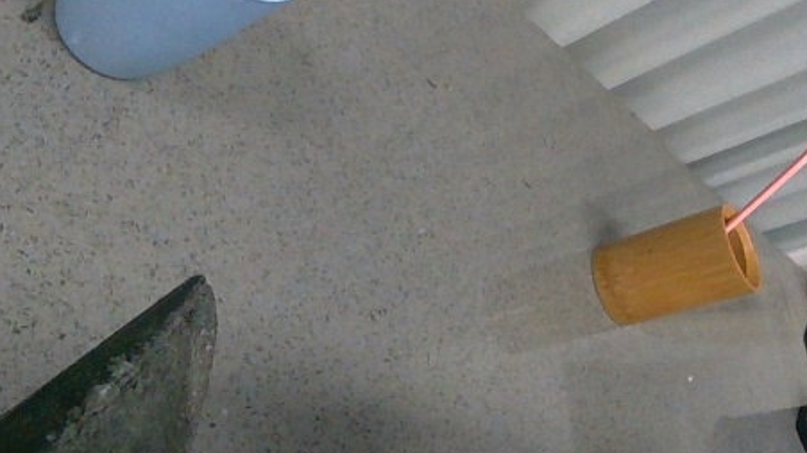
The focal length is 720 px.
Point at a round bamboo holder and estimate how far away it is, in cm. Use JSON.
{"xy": [686, 262], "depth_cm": 60.2}
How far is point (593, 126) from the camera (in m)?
0.795
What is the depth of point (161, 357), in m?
0.082
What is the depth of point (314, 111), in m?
0.441
